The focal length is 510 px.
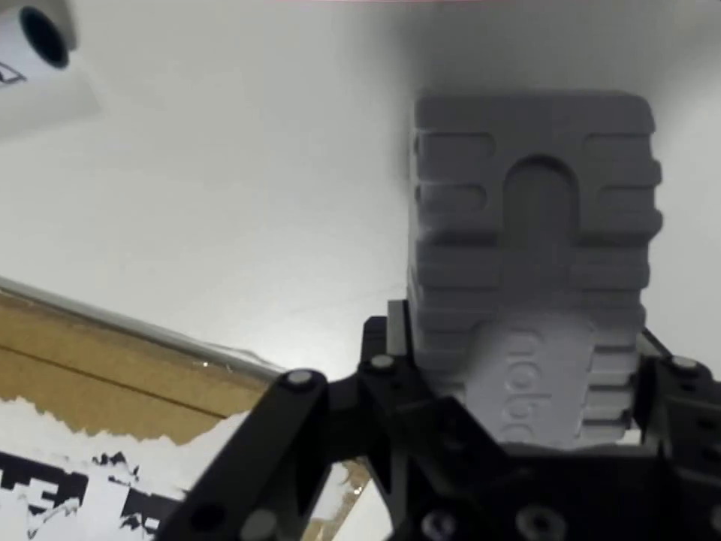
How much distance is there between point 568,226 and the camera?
0.120m

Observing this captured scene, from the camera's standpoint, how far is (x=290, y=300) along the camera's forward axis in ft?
0.679

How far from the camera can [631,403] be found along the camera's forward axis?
5.03 inches

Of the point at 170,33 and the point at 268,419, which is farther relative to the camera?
the point at 170,33

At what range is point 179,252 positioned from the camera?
200mm

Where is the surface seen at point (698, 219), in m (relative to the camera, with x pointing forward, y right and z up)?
(0.184, 0.127, 0.019)

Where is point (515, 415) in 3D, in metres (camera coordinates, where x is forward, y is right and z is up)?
(0.131, 0.040, -0.038)

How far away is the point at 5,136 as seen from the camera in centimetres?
18.3

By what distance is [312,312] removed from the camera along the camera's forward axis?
0.209 metres

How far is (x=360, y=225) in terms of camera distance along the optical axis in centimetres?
19.1

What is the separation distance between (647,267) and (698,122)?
8.5 cm

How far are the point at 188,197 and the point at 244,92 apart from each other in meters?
0.044

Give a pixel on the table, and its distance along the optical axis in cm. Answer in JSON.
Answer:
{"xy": [228, 188], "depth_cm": 18.7}

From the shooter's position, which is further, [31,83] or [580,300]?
[31,83]

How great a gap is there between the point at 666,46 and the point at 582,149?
0.254ft

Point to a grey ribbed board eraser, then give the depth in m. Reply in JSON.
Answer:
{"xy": [539, 248], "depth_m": 0.121}

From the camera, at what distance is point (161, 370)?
22.2 cm

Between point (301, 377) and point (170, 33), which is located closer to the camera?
point (301, 377)

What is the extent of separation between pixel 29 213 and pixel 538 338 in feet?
0.595
